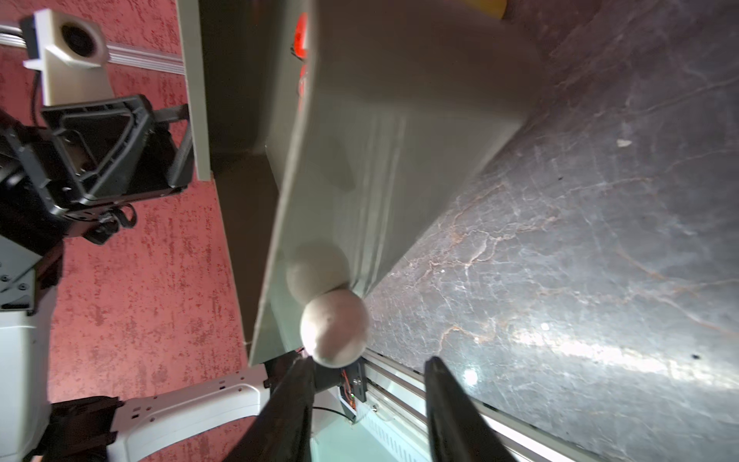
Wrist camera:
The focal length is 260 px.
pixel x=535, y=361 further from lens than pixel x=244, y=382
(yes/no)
no
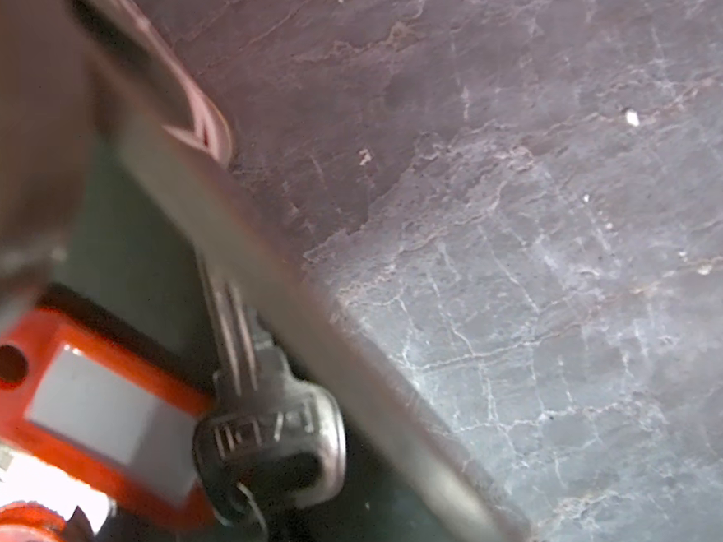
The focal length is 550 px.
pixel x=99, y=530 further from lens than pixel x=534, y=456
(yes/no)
no
